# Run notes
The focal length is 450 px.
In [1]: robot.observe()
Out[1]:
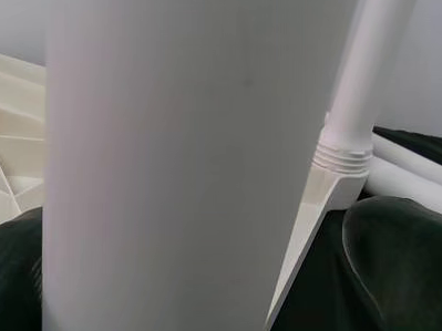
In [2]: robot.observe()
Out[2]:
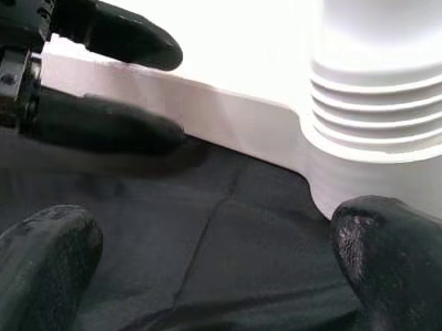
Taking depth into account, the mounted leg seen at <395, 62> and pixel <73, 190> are 0.17 meters apart.
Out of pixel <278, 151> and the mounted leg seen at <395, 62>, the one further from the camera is pixel <278, 151>.
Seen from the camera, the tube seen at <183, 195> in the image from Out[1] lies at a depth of 0.05 meters.
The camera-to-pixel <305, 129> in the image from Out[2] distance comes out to 0.16 meters.
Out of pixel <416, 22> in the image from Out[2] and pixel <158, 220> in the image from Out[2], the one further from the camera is pixel <158, 220> in the image from Out[2].
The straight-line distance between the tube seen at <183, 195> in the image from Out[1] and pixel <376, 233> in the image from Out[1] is 0.05 meters.
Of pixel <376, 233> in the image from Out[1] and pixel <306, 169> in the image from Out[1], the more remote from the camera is pixel <376, 233> in the image from Out[1].
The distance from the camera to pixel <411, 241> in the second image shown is 0.07 meters.
